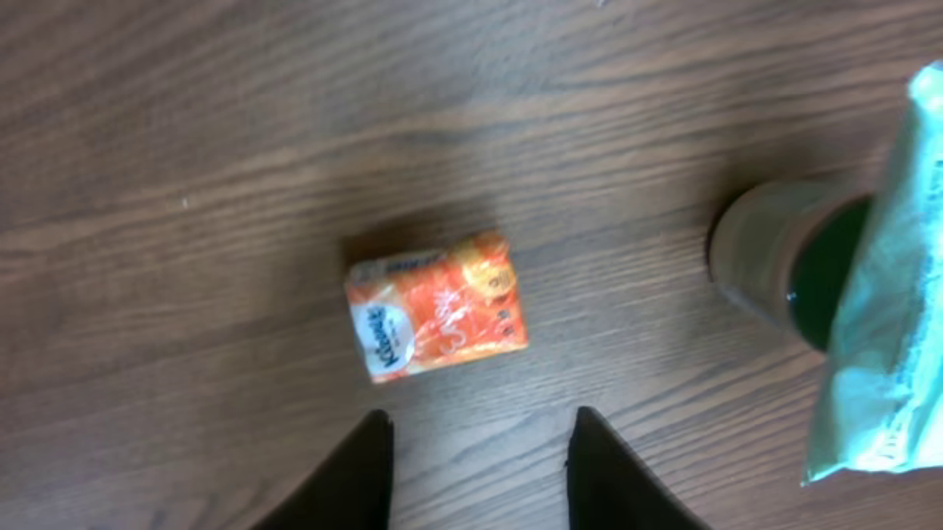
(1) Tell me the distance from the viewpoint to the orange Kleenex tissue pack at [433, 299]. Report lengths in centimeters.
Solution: Approximately 20.4 cm
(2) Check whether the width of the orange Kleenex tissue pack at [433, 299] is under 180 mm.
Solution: Yes
